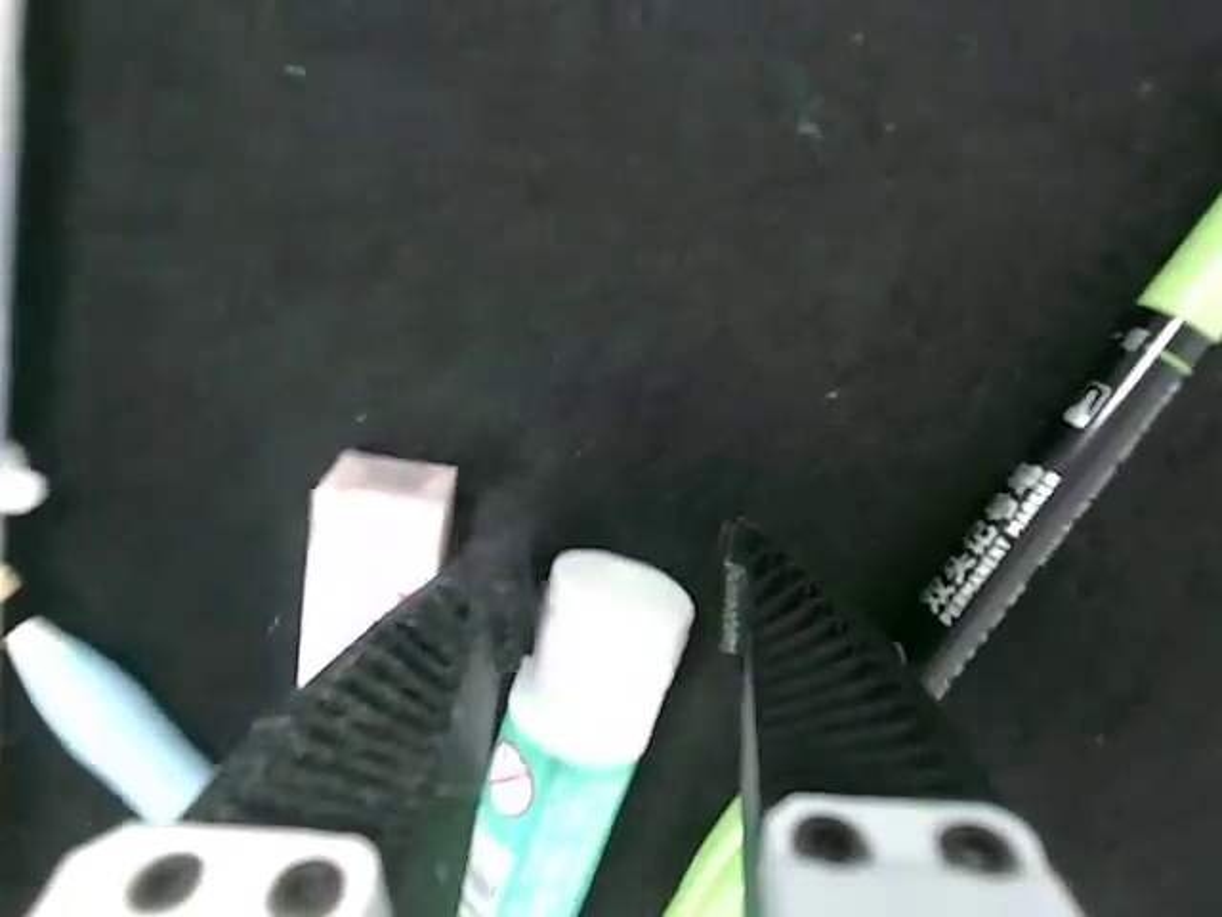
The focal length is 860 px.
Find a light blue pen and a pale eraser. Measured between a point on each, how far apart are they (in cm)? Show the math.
Light blue pen: pixel (105, 717), depth ≈ 13.3 cm
Pale eraser: pixel (373, 545), depth ≈ 11.8 cm
Gap across the image ≈ 5.3 cm
Depth gap = 13.3 − 11.8 = 1.5 cm
Distance = √(gap across the image² + depth gap²) = √(5.3² + 1.5²) = 5.5 cm
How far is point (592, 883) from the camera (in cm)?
14.7
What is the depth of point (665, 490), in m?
0.12
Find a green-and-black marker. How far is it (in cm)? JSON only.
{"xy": [1070, 461], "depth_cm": 11.7}
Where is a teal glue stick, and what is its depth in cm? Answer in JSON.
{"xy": [583, 677], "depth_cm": 12.0}
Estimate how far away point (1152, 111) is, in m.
0.11
